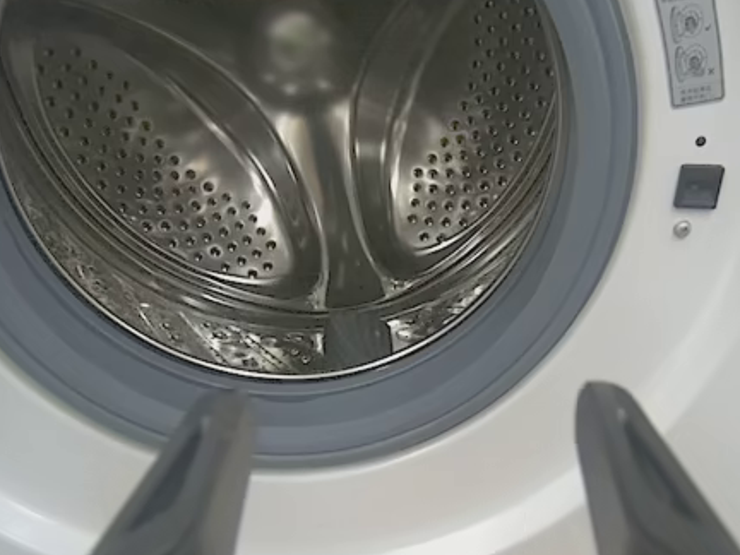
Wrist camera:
Looking at the point at (x=473, y=554) and the point at (x=708, y=96), the one further back is the point at (x=473, y=554).
Looking through the camera, the point at (x=711, y=381) is about 41.9 centimeters away.
The point at (x=16, y=360) sits 41.3 centimeters from the camera.
From where the picture was taken, the point at (x=535, y=261) is about 42.1 centimeters away.
The distance from the point at (x=16, y=360) to the point at (x=708, y=96) is 35.3 centimeters.
The 3D distance between the point at (x=473, y=554) and the point at (x=711, y=192) comes to 23.6 centimeters.
The range from the camera to the point at (x=711, y=192) is 39.4 centimeters.
